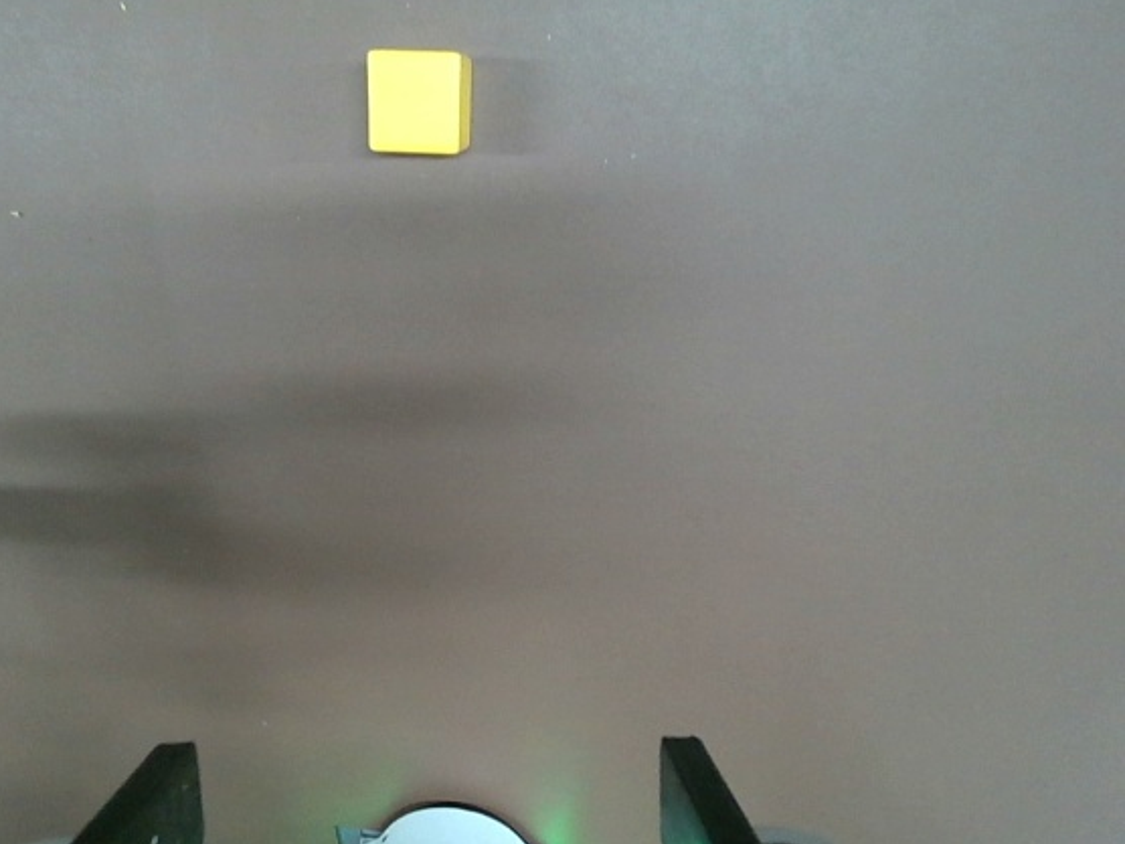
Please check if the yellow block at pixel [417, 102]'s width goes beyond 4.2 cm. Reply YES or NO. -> YES
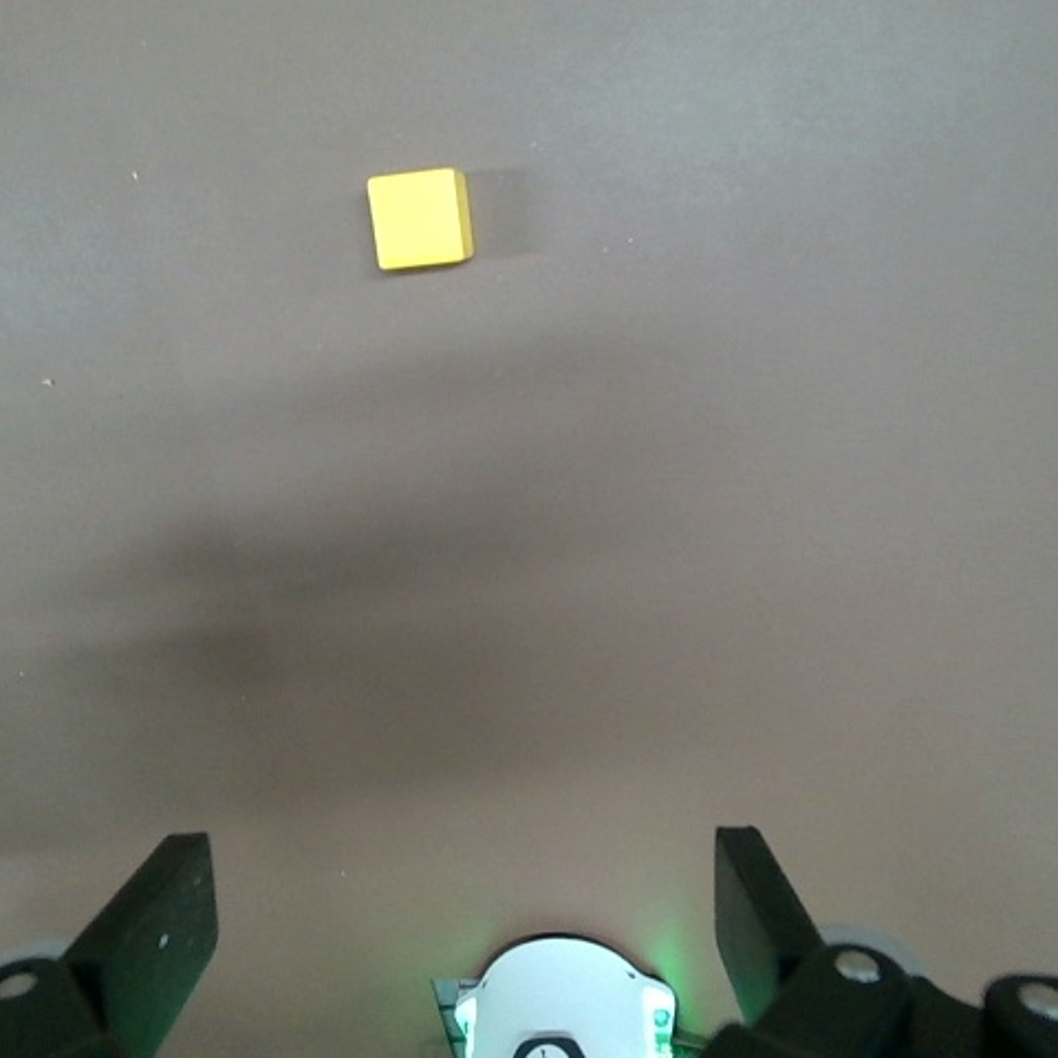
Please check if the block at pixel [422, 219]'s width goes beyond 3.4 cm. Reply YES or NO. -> YES
